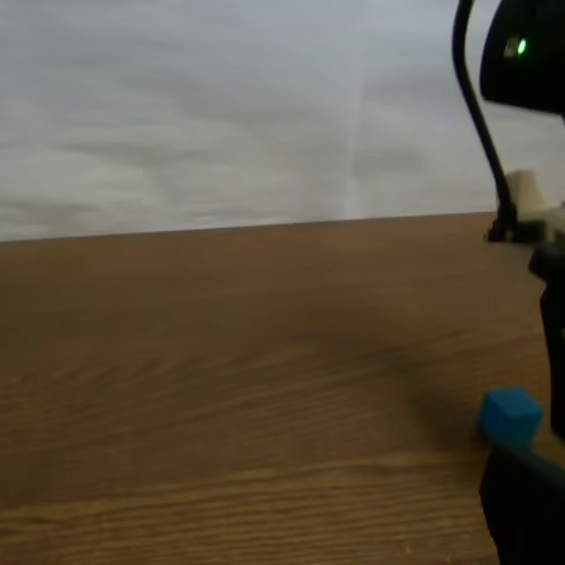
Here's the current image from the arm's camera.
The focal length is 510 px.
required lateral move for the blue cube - Right
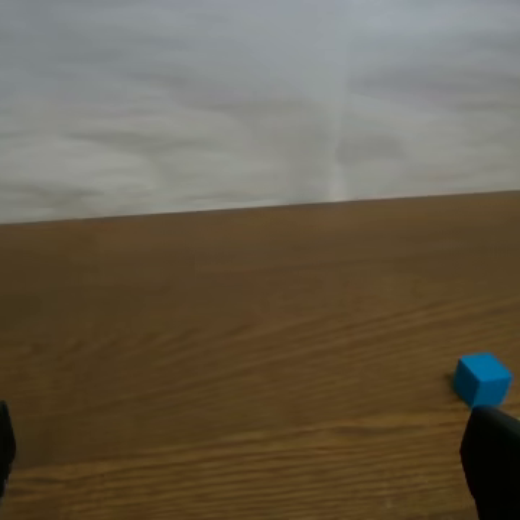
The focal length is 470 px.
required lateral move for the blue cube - Right
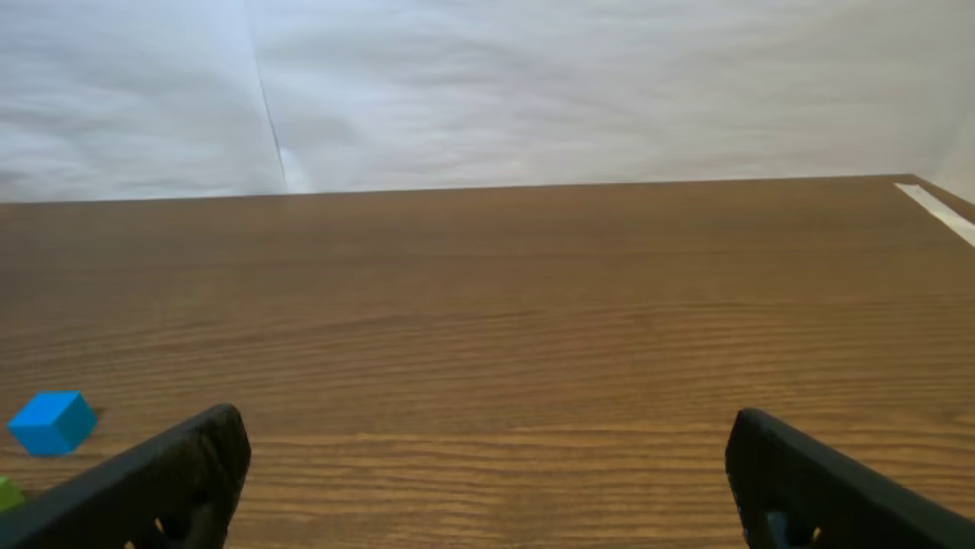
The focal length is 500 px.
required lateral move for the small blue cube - Left
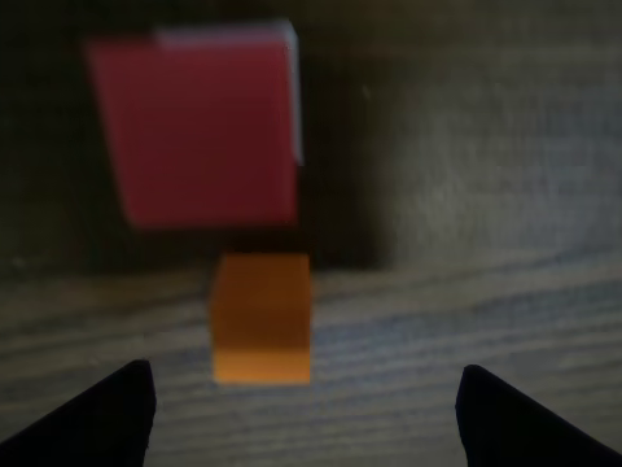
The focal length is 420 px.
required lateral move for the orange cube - Left
